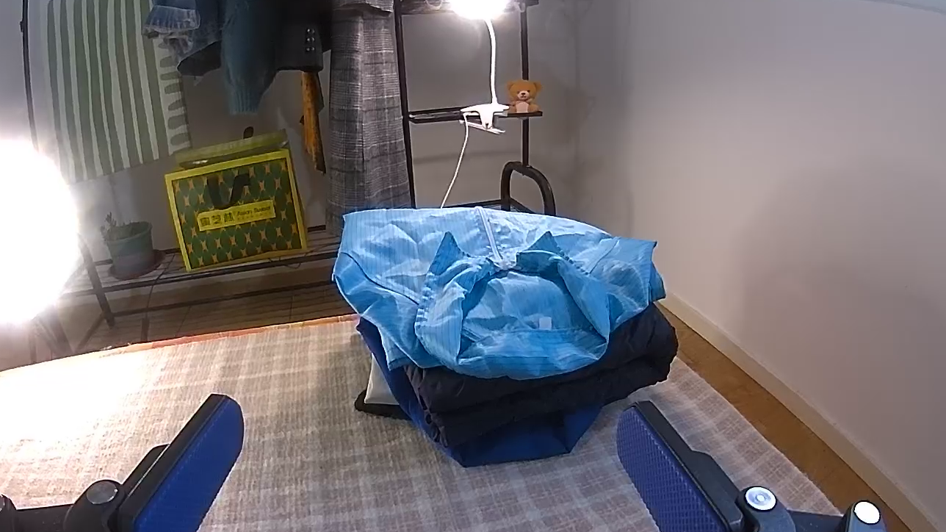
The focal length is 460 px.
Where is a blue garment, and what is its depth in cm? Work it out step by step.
Pixel: (478, 290)
Endpoints: (333, 278), (646, 308)
Size in pixels = √((646 − 333)² + (308 − 278)²) = 314 px
Physical size ≈ 31.8 cm
Depth = focal length × physical size ÷ size in pixels = 460 × 31.8 ÷ 314 = 46.6 cm
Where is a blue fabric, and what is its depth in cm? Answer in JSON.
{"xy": [543, 436], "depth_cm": 41.8}
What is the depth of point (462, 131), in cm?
159.3
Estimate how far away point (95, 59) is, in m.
0.879
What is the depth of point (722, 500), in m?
0.061
